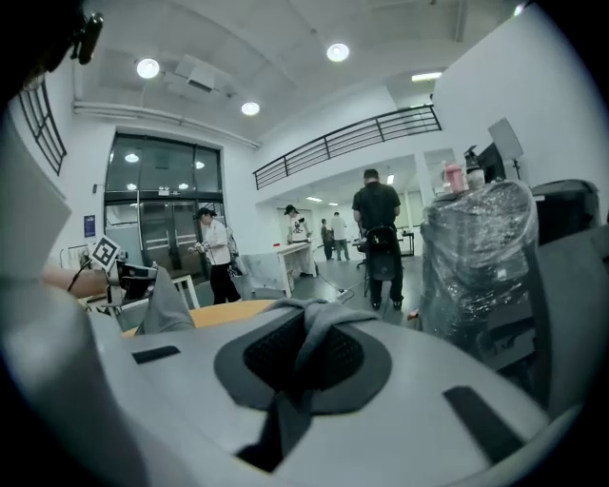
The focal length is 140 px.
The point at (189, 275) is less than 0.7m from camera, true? No.
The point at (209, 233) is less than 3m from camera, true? Yes.
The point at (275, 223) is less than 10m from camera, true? Yes.
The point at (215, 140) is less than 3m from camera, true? No.
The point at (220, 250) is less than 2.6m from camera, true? Yes.
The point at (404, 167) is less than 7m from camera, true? Yes.
